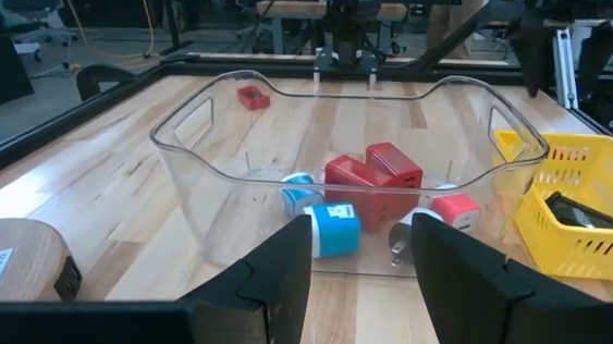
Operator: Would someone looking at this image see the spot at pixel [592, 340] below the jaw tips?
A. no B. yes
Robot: B. yes
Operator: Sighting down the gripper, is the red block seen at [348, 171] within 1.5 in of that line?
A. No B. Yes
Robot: A. No
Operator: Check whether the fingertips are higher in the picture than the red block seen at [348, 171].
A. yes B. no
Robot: B. no
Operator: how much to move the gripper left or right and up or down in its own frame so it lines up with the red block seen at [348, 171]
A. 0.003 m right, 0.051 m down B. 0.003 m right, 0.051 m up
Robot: A. 0.003 m right, 0.051 m down
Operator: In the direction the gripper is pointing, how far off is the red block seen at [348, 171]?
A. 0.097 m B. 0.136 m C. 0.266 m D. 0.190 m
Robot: D. 0.190 m
